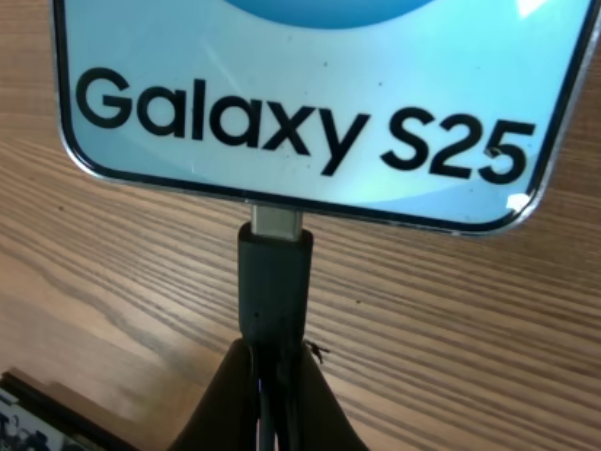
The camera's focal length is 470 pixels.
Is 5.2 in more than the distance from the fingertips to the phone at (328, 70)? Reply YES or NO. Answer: YES.
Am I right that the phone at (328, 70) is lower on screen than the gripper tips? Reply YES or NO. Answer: NO.
